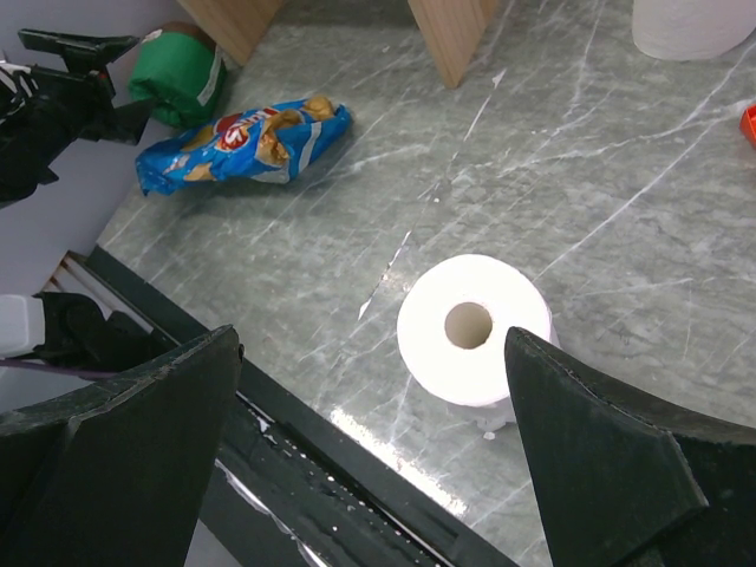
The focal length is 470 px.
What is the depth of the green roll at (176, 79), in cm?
69.6
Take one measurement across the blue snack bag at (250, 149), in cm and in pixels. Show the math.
Actual size ~ 29.0 cm
Opposite edges: (137, 173), (346, 129)
Size in the image = sqrt((346 - 137)**2 + (173 - 129)**2) = 214 px
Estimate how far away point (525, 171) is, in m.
0.470
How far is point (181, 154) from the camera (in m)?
0.601
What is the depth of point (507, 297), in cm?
32.6
